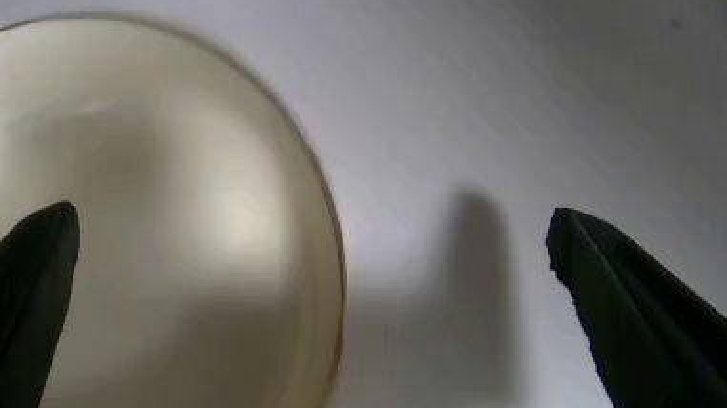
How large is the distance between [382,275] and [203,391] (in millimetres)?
58

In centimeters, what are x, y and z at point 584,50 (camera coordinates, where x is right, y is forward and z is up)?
(5.9, 18.6, 4.2)

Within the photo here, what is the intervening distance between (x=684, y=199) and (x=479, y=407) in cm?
7.3

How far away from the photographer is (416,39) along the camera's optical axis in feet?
0.637

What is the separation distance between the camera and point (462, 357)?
0.541ft

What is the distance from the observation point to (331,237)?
16.7cm

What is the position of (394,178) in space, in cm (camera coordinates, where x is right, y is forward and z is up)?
(0.8, 18.0, 0.7)

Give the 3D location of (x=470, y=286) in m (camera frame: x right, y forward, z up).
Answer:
(0.027, 0.170, -0.022)

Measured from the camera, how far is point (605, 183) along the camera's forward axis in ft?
0.574

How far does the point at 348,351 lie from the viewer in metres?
0.166

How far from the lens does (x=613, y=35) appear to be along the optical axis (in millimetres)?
186

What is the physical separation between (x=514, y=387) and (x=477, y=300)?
0.023 m

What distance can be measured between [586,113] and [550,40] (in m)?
0.024

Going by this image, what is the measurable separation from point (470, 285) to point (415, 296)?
1.5 cm

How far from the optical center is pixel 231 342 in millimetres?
166

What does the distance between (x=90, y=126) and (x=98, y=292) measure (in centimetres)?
4.7

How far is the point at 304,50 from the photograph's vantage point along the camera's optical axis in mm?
196

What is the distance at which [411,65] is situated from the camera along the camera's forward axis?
0.191 meters
